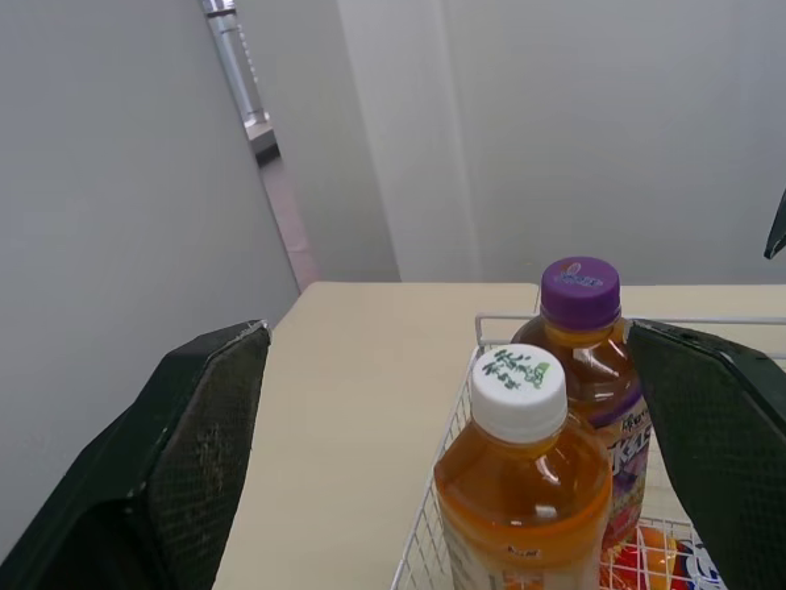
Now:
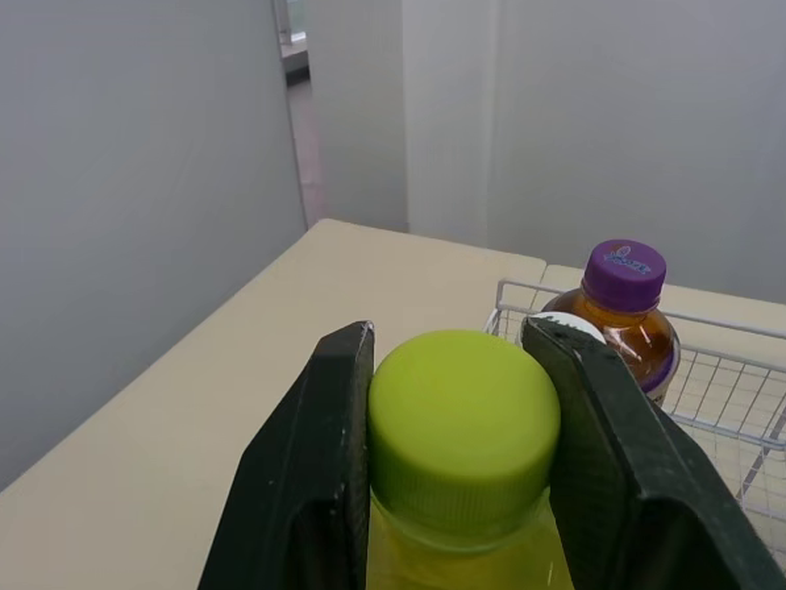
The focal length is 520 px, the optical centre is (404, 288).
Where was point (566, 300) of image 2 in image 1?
[534, 327]
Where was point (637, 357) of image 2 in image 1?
[614, 373]
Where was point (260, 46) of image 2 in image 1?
[225, 130]
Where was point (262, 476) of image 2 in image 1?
on the gripper
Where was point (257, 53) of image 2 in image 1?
[223, 136]
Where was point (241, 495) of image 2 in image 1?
on the gripper
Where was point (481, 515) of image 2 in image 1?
moved
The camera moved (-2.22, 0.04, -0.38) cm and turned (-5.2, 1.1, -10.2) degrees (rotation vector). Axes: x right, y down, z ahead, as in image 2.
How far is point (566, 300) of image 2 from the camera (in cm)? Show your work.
Same point in image 1: (534, 327)
Lens distortion: small
Corrected for the turn = (534, 327) rotated by (5.2, -1.1, 10.2) degrees = (518, 301)
Disparity in x = 518 - 566 = -48 px
Pixels from centre = 518 - 404 = 114 px
Depth = (focal length × move right - pixels from centre × move ahead) / disparity = (520 × (-2.22) - 114 × (-0.38)) / (-48) = (-1154.4 - (-43.32)) / (-48) = -1111.08 / (-48) = 23.1 cm
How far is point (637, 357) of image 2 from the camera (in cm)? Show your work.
Same point in image 1: (614, 373)
Lens distortion: small
Corrected for the turn = (614, 373) rotated by (5.2, -1.1, 10.2) degrees = (586, 359)
Disparity in x = 586 - 637 = -51 px
Pixels from centre = 586 - 404 = 182 px
Depth = (focal length × move right - pixels from centre × move ahead) / disparity = (520 × (-2.22) - 182 × (-0.38)) / (-51) = (-1154.4 - (-69.16)) / (-51) = -1085.24 / (-51) = 21.3 cm
